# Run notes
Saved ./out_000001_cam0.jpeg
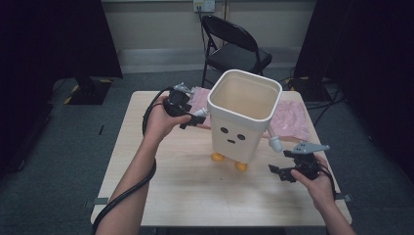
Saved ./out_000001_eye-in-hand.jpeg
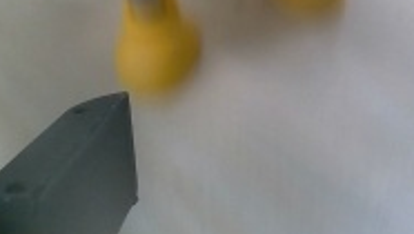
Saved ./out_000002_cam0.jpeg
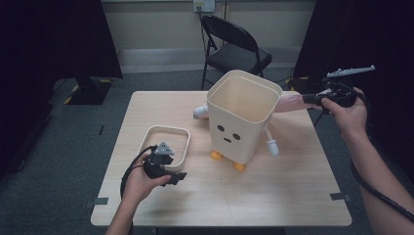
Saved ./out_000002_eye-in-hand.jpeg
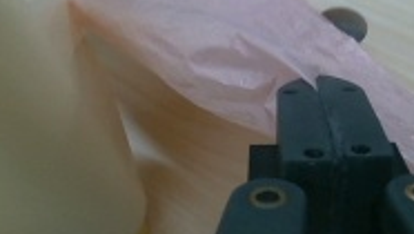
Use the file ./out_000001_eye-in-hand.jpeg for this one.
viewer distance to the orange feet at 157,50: 20.5 cm.
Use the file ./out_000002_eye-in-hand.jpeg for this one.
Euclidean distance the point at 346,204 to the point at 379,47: 35.8 cm.
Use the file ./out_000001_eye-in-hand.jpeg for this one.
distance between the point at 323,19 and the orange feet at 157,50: 8.1 cm.
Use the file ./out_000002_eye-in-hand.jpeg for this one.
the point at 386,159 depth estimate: 7.9 cm.
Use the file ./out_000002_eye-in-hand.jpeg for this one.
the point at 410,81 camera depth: 38.4 cm.
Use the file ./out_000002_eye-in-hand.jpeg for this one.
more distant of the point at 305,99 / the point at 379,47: The point at 379,47.
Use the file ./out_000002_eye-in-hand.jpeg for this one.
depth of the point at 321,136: 8.8 cm.
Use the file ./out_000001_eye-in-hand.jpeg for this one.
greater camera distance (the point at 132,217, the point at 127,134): The point at 132,217.
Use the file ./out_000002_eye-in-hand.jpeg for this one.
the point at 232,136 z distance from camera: 38.8 cm.
